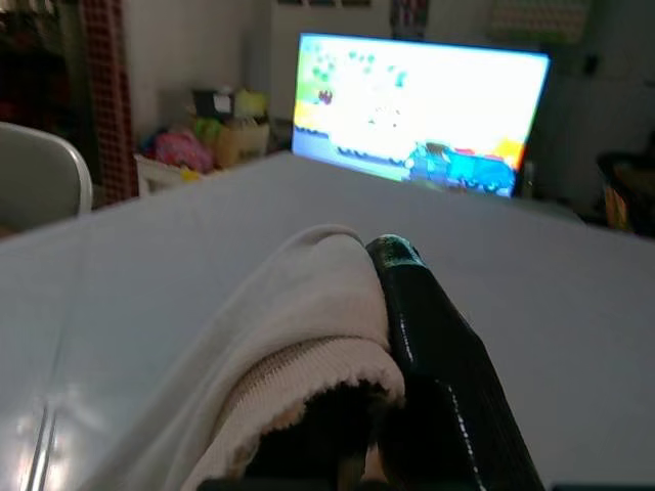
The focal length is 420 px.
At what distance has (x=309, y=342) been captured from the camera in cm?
6.1

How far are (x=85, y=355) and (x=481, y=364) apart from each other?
0.862 ft

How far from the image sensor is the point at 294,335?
0.201 feet

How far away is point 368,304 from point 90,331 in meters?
0.268

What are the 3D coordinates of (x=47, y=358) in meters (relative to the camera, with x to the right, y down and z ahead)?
(-0.168, 0.070, 0.249)

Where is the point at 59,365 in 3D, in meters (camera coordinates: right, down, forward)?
(-0.158, 0.074, 0.245)

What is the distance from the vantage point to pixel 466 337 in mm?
64

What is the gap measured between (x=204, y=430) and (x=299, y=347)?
0.74 inches

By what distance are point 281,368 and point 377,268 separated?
0.032 m

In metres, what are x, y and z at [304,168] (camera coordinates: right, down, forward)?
(-0.047, -0.150, 0.858)

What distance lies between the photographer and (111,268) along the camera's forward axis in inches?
13.73

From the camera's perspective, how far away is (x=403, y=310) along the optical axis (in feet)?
0.220

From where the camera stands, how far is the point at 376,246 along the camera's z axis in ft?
0.305

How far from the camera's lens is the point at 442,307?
0.223 feet

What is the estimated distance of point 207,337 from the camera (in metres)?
0.086

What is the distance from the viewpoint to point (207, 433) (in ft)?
0.201
